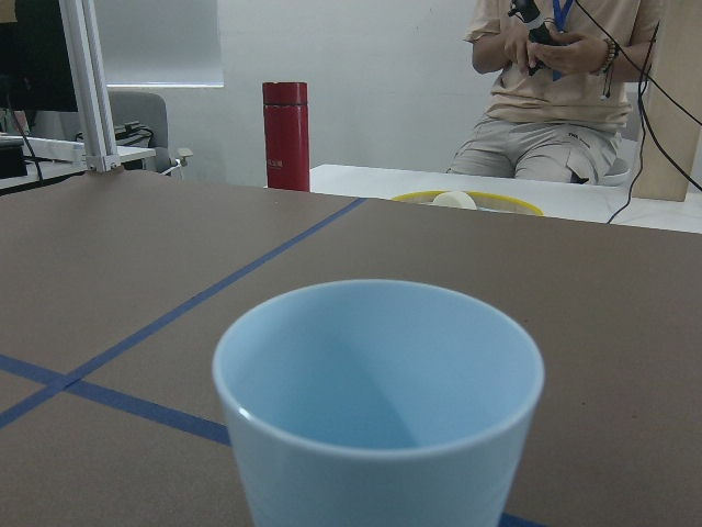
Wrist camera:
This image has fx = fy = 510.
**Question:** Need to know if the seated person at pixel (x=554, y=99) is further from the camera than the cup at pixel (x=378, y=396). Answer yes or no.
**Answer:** yes

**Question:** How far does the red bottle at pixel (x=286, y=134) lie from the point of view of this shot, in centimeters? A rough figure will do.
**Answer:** 72 cm

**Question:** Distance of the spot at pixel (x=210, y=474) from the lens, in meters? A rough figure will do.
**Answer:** 0.20 m

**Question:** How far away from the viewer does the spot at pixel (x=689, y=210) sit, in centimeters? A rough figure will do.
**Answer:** 94 cm

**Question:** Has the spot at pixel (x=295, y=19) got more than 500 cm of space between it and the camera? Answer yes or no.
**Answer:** no

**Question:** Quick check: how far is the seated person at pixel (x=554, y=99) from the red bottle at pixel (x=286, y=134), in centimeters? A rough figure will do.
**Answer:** 89 cm

